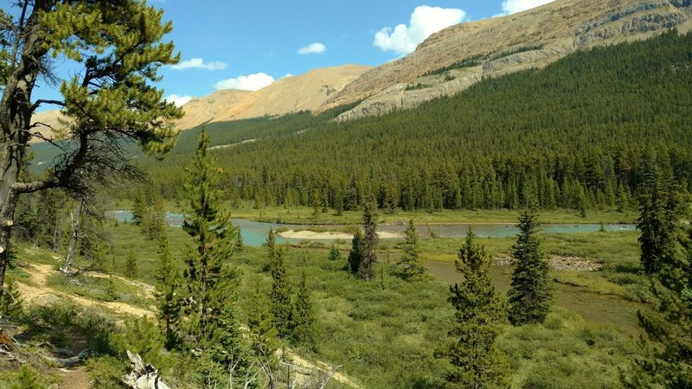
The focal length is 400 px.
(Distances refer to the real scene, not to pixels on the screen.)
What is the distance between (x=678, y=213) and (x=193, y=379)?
53411 mm

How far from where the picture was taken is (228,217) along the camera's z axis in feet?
61.4

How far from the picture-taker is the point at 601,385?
2127 cm

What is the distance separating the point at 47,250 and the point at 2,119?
3967cm

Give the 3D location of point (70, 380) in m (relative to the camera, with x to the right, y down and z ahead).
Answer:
(-5.98, 4.04, 8.67)

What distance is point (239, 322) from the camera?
19562mm

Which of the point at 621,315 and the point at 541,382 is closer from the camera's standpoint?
the point at 541,382

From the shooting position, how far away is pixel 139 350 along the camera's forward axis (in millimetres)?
9414

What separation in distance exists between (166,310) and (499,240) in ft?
205

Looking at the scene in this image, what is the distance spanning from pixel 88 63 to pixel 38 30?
1093 mm

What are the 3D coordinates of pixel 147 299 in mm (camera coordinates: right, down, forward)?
(-12754, 6752, 25688)

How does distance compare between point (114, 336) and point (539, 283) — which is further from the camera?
point (539, 283)

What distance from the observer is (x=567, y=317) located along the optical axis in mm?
33812

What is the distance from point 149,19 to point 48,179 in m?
3.97

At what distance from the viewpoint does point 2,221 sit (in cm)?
781

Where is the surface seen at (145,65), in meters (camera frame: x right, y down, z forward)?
(-4.32, -2.79, 8.62)

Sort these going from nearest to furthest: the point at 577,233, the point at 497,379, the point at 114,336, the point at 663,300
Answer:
1. the point at 114,336
2. the point at 663,300
3. the point at 497,379
4. the point at 577,233

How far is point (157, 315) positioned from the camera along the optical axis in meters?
17.4

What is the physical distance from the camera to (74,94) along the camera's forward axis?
730 cm

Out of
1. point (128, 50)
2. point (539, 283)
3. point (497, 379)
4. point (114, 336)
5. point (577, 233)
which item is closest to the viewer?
point (128, 50)

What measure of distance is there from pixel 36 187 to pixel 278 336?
68.1 ft

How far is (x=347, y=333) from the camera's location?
3005cm

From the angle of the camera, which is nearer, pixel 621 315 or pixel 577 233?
pixel 621 315
